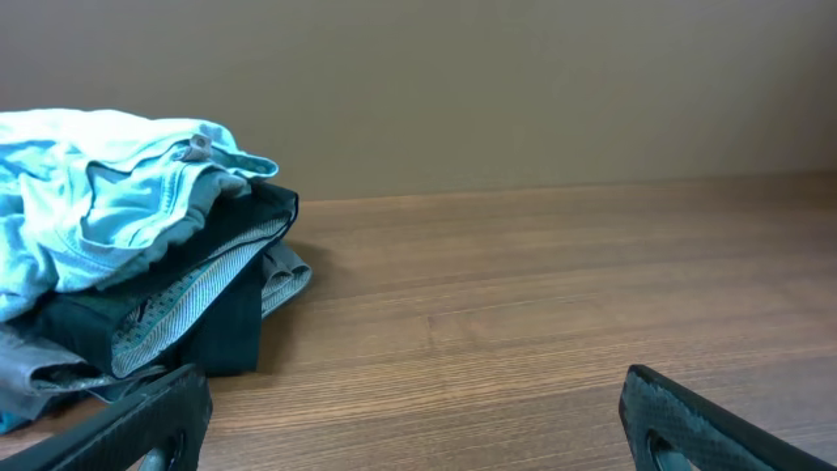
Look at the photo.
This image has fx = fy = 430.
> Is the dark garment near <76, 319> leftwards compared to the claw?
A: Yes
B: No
A: Yes
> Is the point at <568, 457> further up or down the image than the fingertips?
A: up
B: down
B: down
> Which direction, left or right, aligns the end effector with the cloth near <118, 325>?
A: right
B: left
B: left
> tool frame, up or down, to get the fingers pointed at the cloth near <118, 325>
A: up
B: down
B: down
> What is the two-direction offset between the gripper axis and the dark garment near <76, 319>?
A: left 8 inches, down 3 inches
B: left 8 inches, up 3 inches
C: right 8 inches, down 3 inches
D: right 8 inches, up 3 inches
A: left 8 inches, down 3 inches
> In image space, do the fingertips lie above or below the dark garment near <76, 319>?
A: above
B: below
B: below
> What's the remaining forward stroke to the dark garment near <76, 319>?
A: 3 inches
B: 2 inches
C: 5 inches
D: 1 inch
C: 5 inches
